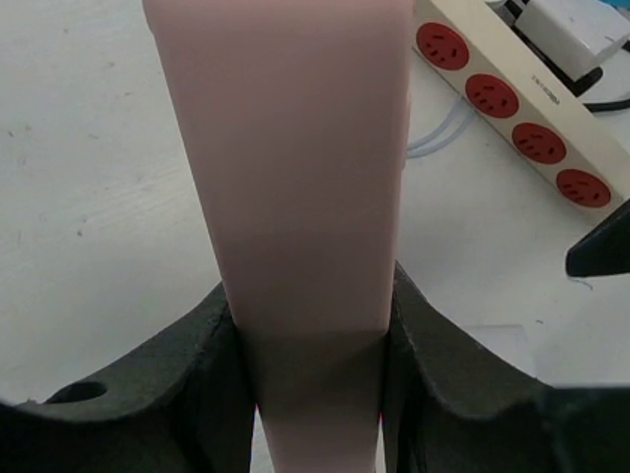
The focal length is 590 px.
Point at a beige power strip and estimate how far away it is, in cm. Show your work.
Location: (463, 39)
Endpoints: (478, 108), (533, 55)
Apparent span = sqrt((533 - 478)^2 + (108 - 55)^2) = 76 px
Real span ≈ 4.8 cm
Distance = focal length * real span / apparent span = 590 * 4.8 / 76 = 37.3 cm
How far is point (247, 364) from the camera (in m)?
0.12
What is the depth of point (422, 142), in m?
0.37
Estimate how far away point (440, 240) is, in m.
0.36
